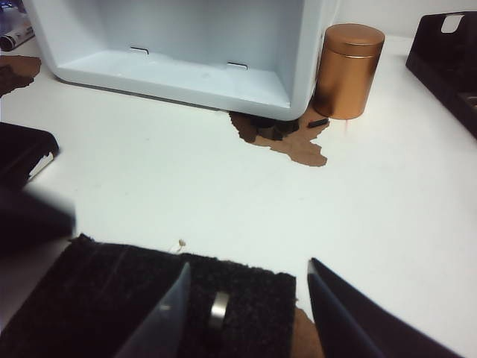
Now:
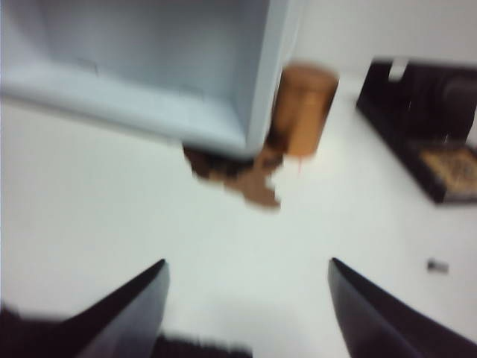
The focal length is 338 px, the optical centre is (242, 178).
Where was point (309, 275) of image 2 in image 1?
[357, 224]
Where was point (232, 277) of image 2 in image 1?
[283, 226]
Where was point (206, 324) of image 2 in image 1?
[260, 265]
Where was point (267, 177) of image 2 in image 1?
[313, 138]
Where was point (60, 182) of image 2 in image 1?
[125, 152]
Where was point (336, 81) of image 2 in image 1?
[379, 35]
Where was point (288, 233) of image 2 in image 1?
[335, 187]
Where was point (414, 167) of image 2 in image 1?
[469, 119]
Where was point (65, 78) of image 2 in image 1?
[122, 62]
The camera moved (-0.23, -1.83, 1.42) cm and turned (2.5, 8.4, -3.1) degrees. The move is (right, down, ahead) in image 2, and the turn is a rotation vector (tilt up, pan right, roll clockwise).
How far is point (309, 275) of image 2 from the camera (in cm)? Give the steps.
Same point in image 1: (357, 224)
Lens distortion: small
With the camera's turn undone = (357, 224) rotated by (-2.5, -8.4, 3.1) degrees = (302, 242)
Disparity in y = 242 - 275 = -33 px
Pixels from centre = 242 - 178 = 64 px
Depth = (focal length · move down - pixels from centre · move ahead) / disparity = (338 · (-1.83) - 64 · 1.42) / (-33) = (-618.54 - 90.88) / (-33) = -709.42 / (-33) = 21.5 cm
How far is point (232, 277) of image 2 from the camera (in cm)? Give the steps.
Same point in image 1: (283, 226)
Lens distortion: small
With the camera's turn undone = (283, 226) rotated by (-2.5, -8.4, 3.1) degrees = (230, 242)
Disparity in y = 242 - 277 = -35 px
Pixels from centre = 242 - 178 = 64 px
Depth = (focal length · move down - pixels from centre · move ahead) / disparity = (338 · (-1.83) - 64 · 1.42) / (-35) = (-618.54 - 90.88) / (-35) = -709.42 / (-35) = 20.3 cm
